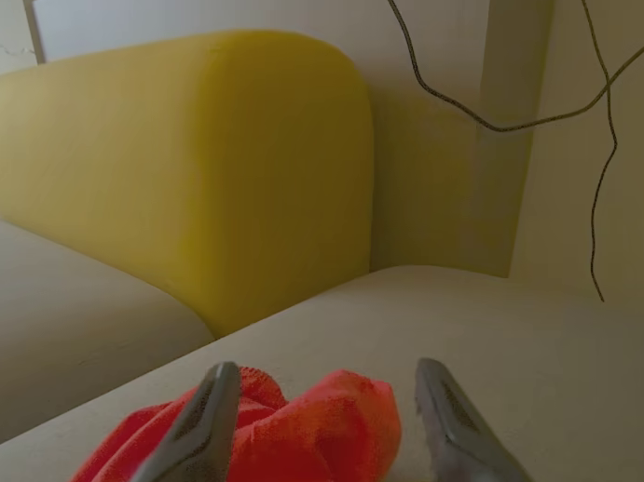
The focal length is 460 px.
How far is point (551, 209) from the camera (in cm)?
81.1
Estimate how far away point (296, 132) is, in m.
0.60
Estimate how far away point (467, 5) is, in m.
0.59
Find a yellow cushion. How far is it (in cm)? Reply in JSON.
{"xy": [177, 151], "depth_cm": 58.9}
